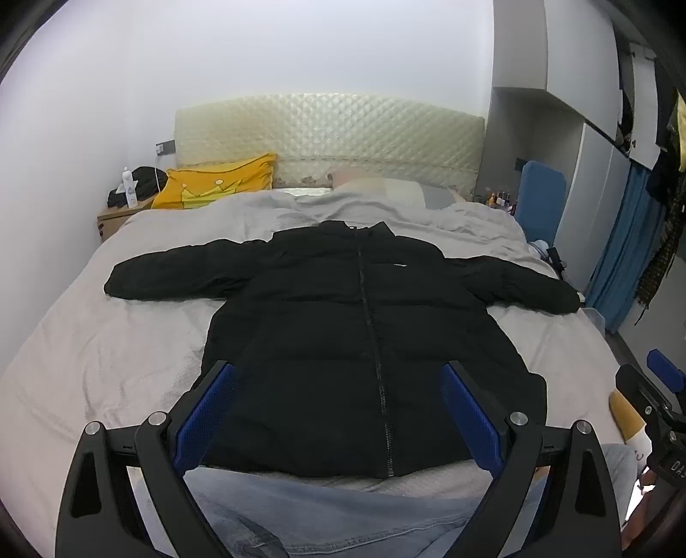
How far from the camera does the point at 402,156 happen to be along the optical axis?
1.259 m

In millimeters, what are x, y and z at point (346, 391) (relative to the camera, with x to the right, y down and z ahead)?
(12, 138, 335)

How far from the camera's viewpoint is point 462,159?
1.253 meters

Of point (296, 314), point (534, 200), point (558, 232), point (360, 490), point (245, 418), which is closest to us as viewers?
point (360, 490)

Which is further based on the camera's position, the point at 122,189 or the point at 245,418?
the point at 122,189

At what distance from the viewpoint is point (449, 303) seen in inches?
21.05

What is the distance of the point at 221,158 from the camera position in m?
1.210

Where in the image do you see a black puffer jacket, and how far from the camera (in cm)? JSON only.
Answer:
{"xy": [343, 326], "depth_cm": 44.8}

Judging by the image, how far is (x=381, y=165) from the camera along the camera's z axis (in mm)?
1287

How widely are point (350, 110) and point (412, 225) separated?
2.433 ft

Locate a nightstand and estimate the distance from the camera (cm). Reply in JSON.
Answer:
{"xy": [117, 214], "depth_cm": 101.5}

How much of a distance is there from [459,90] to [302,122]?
923 mm

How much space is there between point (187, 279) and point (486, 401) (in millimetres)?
620

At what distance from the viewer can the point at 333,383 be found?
344mm

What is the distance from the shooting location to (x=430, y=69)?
1021 millimetres

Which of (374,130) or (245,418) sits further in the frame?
(374,130)

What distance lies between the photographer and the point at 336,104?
43.76 inches

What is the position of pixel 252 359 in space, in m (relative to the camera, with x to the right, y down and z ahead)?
(-0.127, 0.108, 0.379)

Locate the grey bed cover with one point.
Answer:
(99,356)

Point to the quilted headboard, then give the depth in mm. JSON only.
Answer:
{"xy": [330, 137], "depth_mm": 1208}

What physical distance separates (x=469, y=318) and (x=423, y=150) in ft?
3.589

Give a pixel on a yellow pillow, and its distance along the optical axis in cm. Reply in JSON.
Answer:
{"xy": [214, 183], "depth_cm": 111.4}
